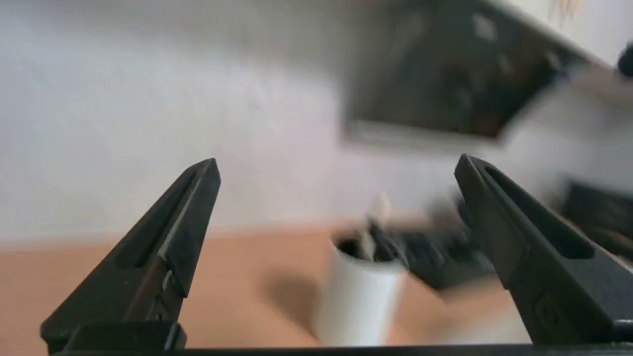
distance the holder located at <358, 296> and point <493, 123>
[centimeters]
100
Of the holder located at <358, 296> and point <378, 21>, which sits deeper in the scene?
point <378, 21>
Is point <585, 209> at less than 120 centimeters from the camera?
No
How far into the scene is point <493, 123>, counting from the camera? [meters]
1.25
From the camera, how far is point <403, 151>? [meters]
1.35
